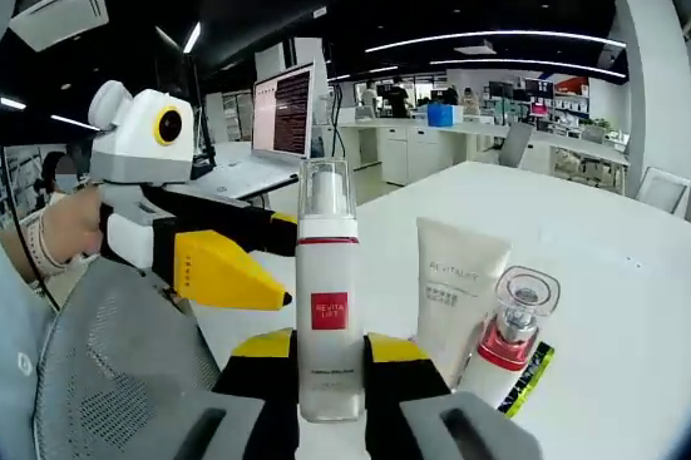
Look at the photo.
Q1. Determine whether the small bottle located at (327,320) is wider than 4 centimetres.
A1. No

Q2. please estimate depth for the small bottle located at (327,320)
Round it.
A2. Roughly 10 centimetres.

